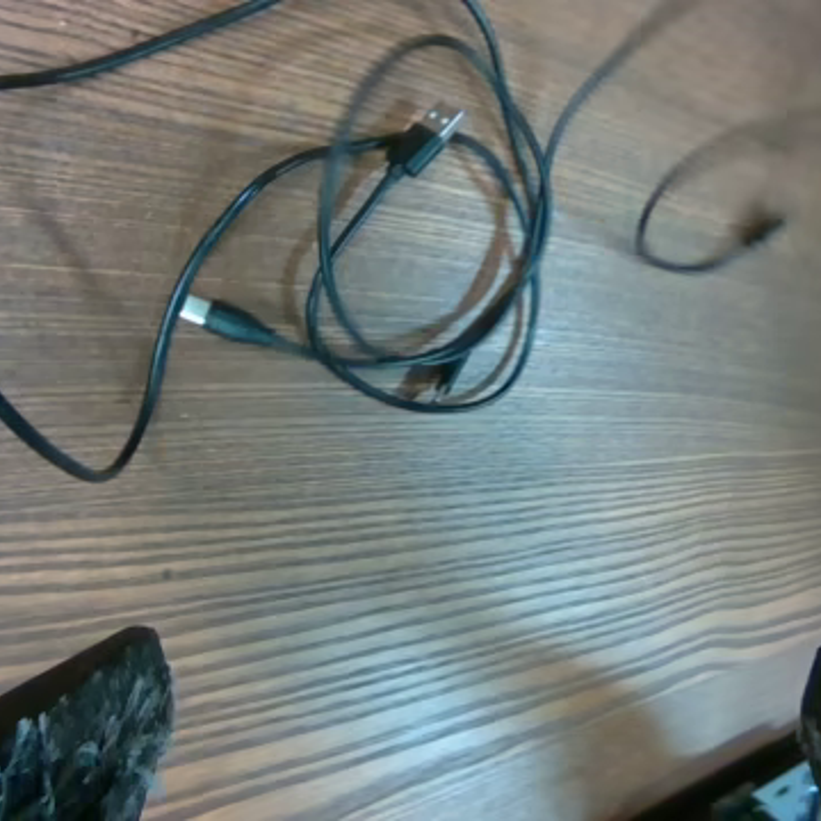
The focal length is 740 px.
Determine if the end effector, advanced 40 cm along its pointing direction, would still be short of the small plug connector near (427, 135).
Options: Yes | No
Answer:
No
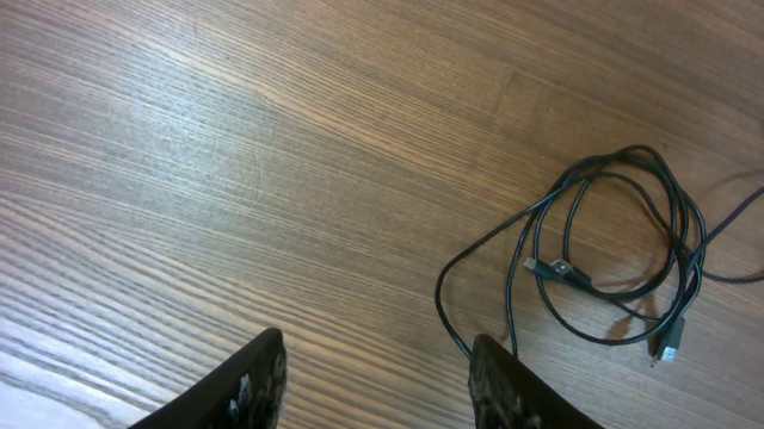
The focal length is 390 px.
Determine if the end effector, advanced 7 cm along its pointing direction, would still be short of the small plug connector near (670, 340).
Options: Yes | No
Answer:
Yes
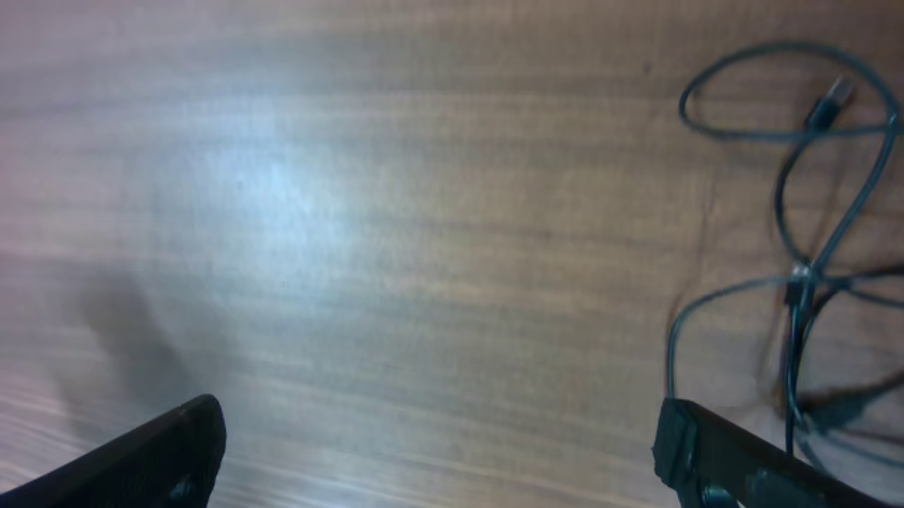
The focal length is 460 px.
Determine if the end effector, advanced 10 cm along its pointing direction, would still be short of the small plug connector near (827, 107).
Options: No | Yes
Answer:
Yes
